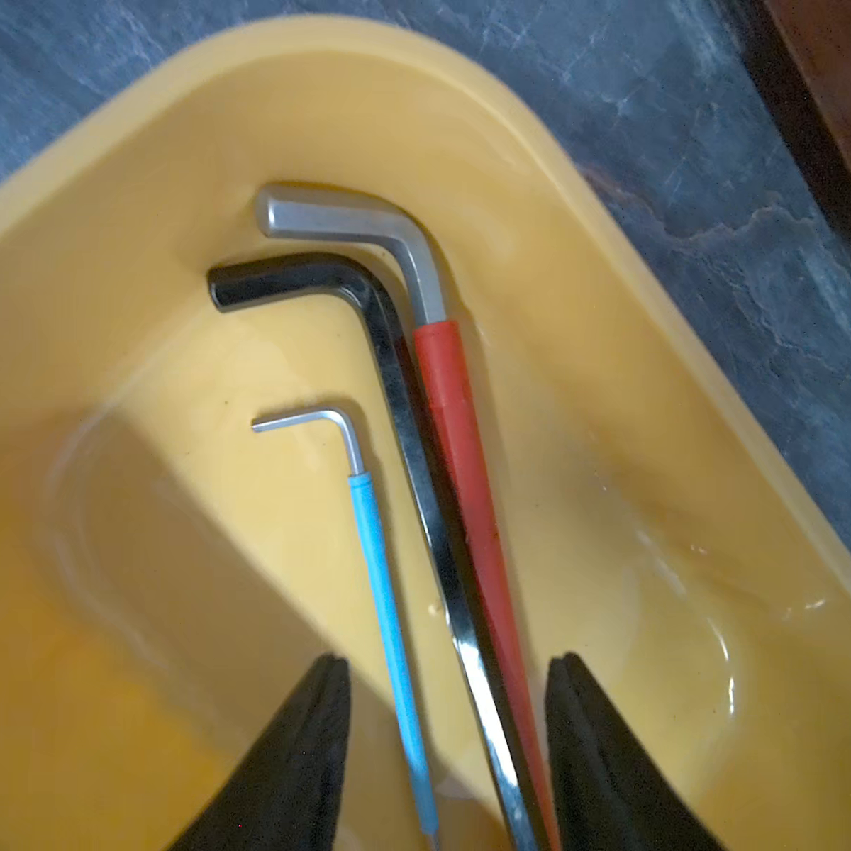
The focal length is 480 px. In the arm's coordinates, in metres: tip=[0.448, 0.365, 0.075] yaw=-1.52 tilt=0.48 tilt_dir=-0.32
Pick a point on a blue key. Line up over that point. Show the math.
Blue key: pixel (386, 589)
Spot straight below the gripper: (409, 589)
Offset right in the image ≈ -0.007 m
Offset up in the image ≈ 0.001 m
Image right, in the arm's axes = (cos(yaw), sin(yaw)) = (cos(-1.52), sin(-1.52)) = (0.051, -0.999)
Image up, in the arm's axes = (-sin(yaw), cos(yaw)) = (0.999, 0.051)
Move = offset right × image right + offset up × image up = -0.007 × (0.051, -0.999) + 0.001 × (0.999, 0.051) = (0.001, 0.007) m
New position = tip + move = (0.448, 0.365) + (0.001, 0.007) = (0.449, 0.372) m
Distance to move = √(0.001² + 0.007²) = 0.007 m
Lined up before moving (within 0.02 m)? 0.007 < 0.02, so yes
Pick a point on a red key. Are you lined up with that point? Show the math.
Red key: pixel (460, 457)
Spot straight below the gripper: (409, 589)
Offset right in the image ≈ 0.013 m
Offset up in the image ≈ 0.040 m
Image right, in the arm's axes = (cos(yaw), sin(yaw)) = (cos(-1.52), sin(-1.52)) = (0.051, -0.999)
Image up, in the arm's axes = (-sin(yaw), cos(yaw)) = (0.999, 0.051)
Move = offset right × image right + offset up × image up = 0.013 × (0.051, -0.999) + 0.040 × (0.999, 0.051) = (0.041, -0.011) m
New position = tip + move = (0.448, 0.365) + (0.041, -0.011) = (0.489, 0.354) m
Distance to move = √(0.041² + (-0.011)²) = 0.042 m
Lined up (within 0.02 m)? 0.042 ≥ 0.02, so no
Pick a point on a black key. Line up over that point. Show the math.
Black key: pixel (422, 471)
Spot straight below the gripper: (409, 589)
Offset right in the image ≈ 0.003 m
Offset up in the image ≈ 0.036 m
Image right, in the arm's axes = (cos(yaw), sin(yaw)) = (cos(-1.52), sin(-1.52)) = (0.051, -0.999)
Image up, in the arm's axes = (-sin(yaw), cos(yaw)) = (0.999, 0.051)
Move = offset right × image right + offset up × image up = 0.003 × (0.051, -0.999) + 0.036 × (0.999, 0.051) = (0.036, -0.001) m
New position = tip + move = (0.448, 0.365) + (0.036, -0.001) = (0.484, 0.364) m
Distance to move = √(0.036² + (-0.001)²) = 0.036 m
Lined up before moving (within 0.02 m)? 0.036 ≥ 0.02, so no
